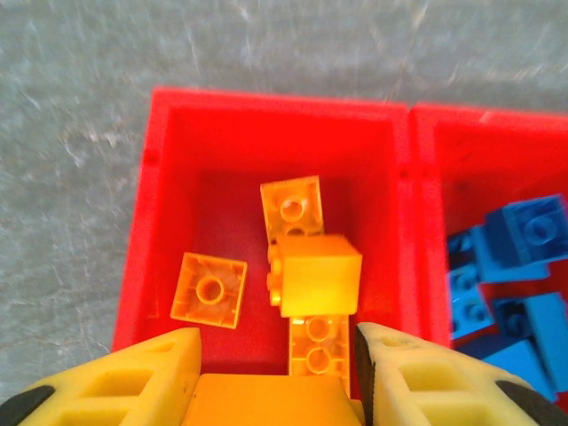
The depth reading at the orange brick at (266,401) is 7.9 cm.
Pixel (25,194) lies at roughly 22.2 cm from the camera.
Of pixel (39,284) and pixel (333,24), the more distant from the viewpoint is pixel (333,24).
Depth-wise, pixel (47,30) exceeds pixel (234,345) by 4.9 cm.
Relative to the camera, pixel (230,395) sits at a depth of 8.0 cm.
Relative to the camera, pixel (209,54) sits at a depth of 25.5 cm.
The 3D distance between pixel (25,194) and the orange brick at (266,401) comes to 22.1 cm.
